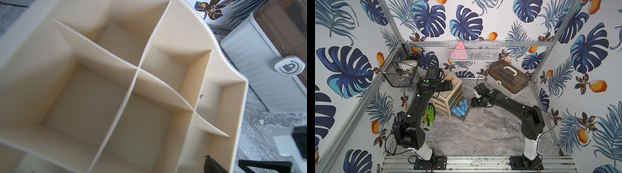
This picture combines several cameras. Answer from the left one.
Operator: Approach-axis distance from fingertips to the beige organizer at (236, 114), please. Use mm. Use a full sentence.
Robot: Along the tool axis, the beige organizer at (236, 114) sits beyond the tool tip by 45 mm.
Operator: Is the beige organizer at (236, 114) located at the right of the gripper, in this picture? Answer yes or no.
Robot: yes
